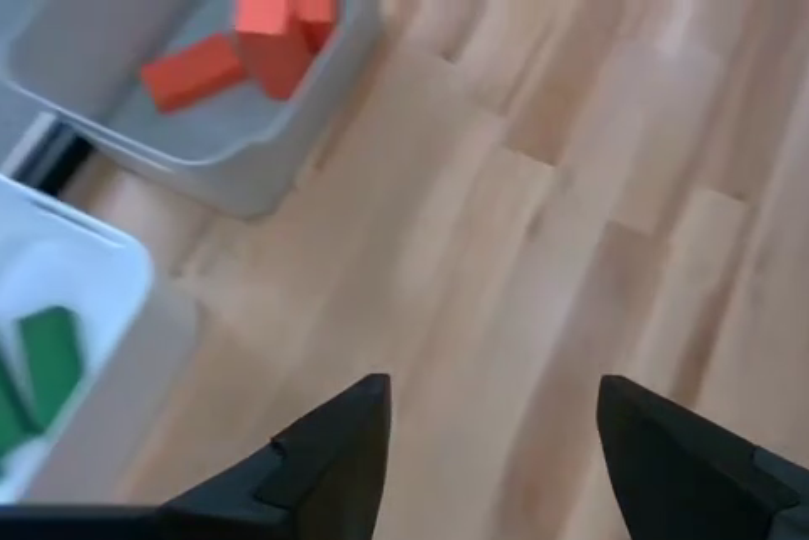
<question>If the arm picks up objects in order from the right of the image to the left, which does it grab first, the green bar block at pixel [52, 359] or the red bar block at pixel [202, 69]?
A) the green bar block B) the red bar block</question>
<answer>B)</answer>
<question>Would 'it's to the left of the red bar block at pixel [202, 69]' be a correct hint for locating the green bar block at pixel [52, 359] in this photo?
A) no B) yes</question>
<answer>B)</answer>
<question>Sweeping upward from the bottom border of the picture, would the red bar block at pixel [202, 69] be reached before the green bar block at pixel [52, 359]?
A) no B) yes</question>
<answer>A)</answer>
